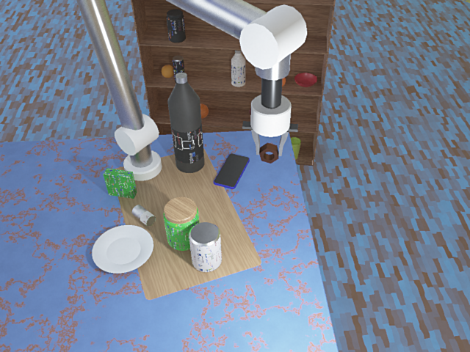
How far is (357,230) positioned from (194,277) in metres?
1.285

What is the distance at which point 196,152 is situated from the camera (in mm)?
1407

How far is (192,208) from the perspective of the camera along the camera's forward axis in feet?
3.891

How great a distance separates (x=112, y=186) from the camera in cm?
136.0

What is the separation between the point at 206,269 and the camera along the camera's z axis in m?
1.179

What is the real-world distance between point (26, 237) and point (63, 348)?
359mm

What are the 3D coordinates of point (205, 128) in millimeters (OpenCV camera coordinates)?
(-163, -267, 2725)

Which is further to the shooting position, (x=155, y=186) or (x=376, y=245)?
(x=376, y=245)

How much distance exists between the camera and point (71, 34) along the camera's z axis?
375.0cm

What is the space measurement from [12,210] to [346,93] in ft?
7.519

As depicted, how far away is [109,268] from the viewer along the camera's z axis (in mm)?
1188

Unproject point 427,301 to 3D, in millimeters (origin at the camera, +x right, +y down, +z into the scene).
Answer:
(794, 519, 1994)

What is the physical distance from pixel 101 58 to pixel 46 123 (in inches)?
74.21

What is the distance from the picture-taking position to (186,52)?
7.895ft

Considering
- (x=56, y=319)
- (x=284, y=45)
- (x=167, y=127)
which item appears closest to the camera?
(x=284, y=45)

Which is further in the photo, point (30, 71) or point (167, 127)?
point (30, 71)

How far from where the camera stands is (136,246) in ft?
4.097
